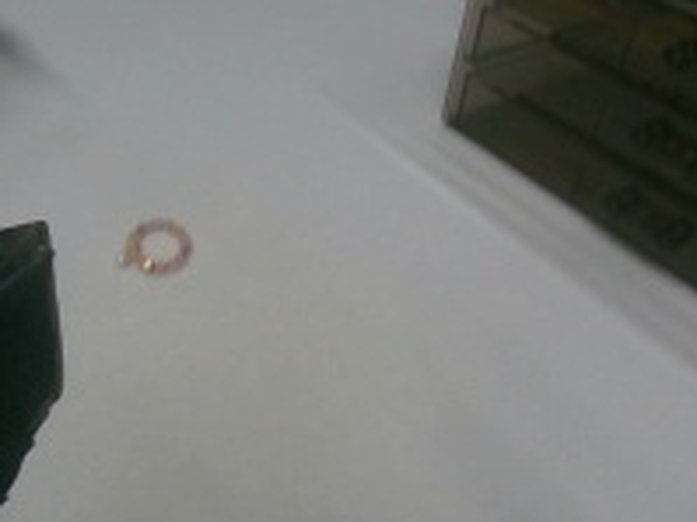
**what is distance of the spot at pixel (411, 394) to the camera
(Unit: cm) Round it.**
25 cm

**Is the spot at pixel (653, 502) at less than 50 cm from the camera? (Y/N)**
Y

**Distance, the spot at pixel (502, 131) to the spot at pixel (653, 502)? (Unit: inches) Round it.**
7 in

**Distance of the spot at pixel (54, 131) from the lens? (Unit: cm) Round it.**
34 cm

